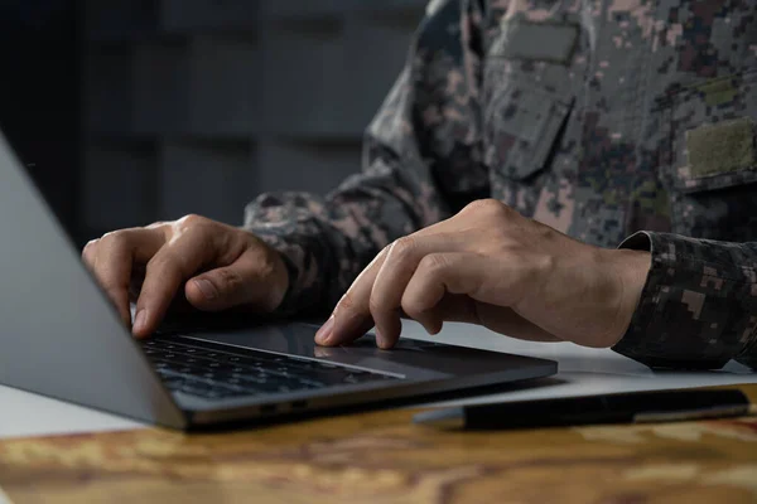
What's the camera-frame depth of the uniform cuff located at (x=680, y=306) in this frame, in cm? 87.0
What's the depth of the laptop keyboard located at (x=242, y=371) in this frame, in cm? 76.5
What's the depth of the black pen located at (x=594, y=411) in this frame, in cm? 71.0
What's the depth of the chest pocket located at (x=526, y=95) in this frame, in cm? 126.4
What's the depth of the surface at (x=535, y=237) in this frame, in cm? 85.6
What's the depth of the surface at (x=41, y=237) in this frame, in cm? 68.8
